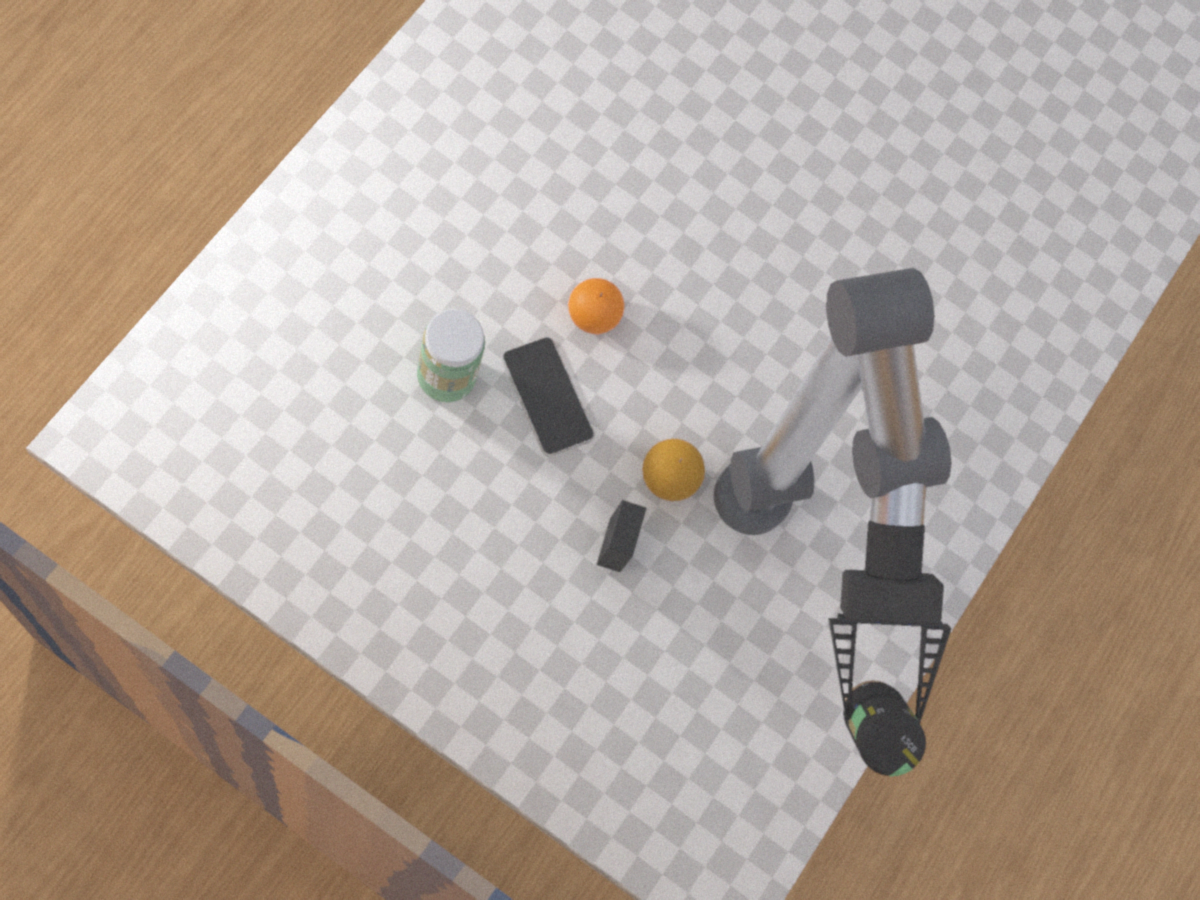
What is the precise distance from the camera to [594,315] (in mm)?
2138

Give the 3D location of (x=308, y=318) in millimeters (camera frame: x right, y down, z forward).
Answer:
(-373, -168, 2138)

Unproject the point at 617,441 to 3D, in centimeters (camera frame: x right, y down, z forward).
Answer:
(2.3, -1.1, 215.7)

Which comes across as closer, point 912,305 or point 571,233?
point 912,305

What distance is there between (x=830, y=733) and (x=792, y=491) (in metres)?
0.314

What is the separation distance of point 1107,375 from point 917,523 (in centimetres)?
64.8

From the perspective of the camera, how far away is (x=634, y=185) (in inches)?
89.27

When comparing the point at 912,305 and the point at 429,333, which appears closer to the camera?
the point at 912,305

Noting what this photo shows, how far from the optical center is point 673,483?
2083mm

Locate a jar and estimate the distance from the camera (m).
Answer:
(885,729), 1.765 m

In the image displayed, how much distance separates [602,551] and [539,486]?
0.122 m

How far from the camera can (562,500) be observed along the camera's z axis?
6.962 ft

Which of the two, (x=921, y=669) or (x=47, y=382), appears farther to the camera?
(x=47, y=382)

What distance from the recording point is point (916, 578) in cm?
179.9

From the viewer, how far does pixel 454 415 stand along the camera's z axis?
6.994ft

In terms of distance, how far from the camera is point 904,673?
6.982 ft

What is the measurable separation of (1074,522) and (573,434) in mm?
1239

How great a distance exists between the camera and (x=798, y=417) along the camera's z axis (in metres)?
1.847
